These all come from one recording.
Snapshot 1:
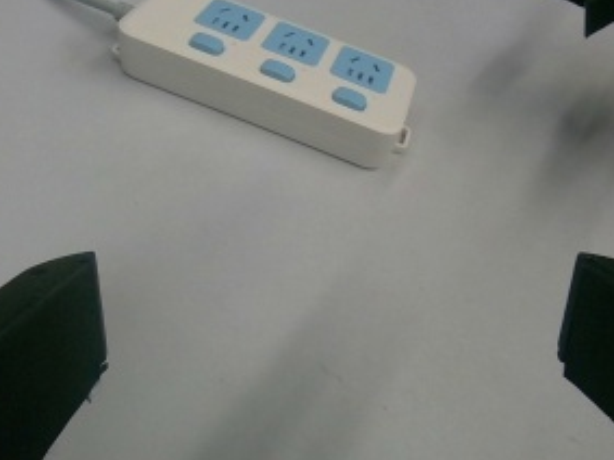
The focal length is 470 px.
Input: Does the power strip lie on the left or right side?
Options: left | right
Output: left
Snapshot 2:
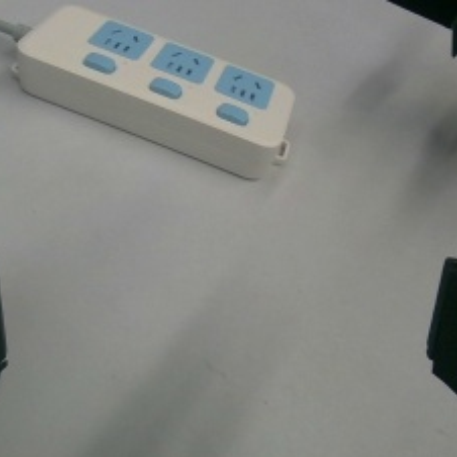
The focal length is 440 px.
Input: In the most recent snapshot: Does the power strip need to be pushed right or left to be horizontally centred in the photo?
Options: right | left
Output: right
